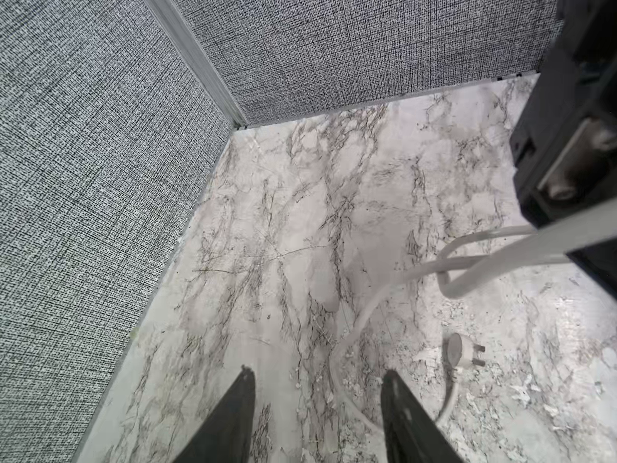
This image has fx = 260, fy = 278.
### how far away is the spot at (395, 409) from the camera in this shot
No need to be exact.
7 centimeters

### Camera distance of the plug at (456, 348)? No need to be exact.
30 centimeters

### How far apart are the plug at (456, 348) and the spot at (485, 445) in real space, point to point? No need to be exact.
8 centimeters

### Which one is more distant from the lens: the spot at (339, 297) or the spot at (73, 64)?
the spot at (73, 64)

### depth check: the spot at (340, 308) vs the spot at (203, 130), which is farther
the spot at (203, 130)

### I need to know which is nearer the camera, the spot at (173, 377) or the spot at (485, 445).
the spot at (485, 445)

